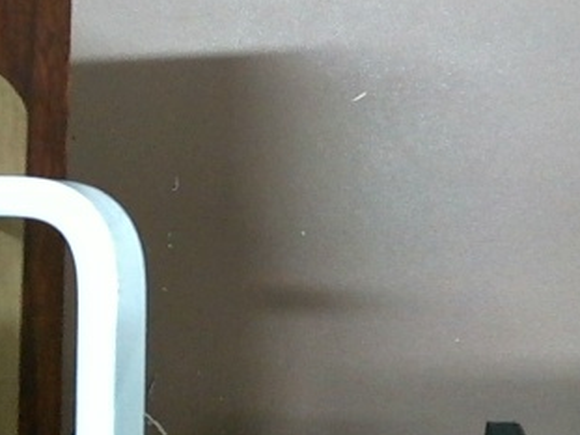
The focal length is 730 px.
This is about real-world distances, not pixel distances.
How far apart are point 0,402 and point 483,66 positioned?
0.193 meters

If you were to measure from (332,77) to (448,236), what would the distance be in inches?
2.94

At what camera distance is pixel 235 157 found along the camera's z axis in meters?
0.286

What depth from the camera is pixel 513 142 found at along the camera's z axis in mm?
258

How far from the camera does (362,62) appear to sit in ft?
0.895

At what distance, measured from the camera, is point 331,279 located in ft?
0.907

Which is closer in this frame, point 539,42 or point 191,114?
point 539,42

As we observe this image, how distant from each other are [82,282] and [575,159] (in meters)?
0.191

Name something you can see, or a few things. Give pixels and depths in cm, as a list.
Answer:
- handle (105, 357): 12.2 cm

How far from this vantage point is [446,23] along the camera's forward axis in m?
0.264

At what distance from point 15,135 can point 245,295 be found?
0.143m

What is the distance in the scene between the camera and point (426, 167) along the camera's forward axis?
267 mm

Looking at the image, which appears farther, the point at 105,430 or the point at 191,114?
the point at 191,114

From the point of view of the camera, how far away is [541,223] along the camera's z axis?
0.839 ft

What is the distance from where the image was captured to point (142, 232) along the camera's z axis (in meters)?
0.297

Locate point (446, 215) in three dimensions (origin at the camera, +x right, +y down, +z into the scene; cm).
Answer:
(5.8, -0.1, 26.5)

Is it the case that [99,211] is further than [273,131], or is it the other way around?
[273,131]

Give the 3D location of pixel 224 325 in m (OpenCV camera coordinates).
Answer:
(-0.025, 0.042, 0.288)
